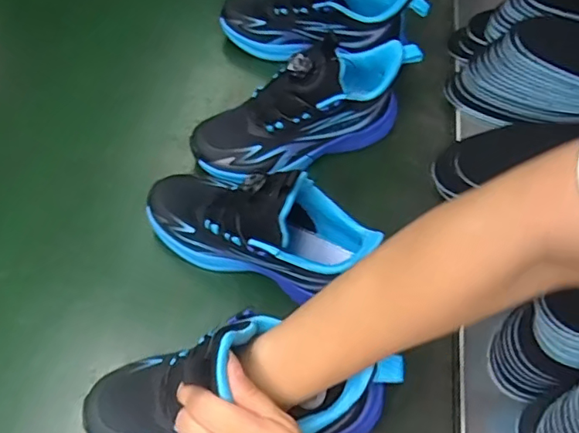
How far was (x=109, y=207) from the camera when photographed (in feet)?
1.74

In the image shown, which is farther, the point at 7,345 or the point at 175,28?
the point at 175,28

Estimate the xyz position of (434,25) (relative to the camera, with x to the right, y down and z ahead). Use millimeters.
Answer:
(188, -252, 685)

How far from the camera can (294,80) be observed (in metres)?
0.48

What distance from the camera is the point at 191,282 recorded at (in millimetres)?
505

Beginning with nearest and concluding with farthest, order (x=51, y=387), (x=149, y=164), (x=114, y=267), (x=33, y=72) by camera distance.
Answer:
(x=51, y=387)
(x=114, y=267)
(x=149, y=164)
(x=33, y=72)

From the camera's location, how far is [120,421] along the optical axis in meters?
0.40

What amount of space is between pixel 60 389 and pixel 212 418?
0.652ft

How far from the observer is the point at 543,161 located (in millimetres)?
270

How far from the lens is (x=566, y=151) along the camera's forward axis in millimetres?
264

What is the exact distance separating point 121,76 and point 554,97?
0.48 m

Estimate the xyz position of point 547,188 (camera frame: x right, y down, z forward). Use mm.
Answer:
(121, -14, 260)

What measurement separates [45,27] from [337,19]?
0.40m

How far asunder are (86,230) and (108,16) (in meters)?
0.32

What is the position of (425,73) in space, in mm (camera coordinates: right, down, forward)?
(164, -175, 640)

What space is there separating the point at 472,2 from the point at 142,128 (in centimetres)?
138.0

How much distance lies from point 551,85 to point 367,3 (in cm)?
21.4

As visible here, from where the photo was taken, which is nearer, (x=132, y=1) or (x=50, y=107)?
(x=50, y=107)

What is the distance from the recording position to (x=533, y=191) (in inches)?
10.37

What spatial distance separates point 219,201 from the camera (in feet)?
1.52

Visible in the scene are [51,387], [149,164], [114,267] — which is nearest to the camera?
[51,387]

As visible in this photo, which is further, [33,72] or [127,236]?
[33,72]

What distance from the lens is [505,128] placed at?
21.97 inches
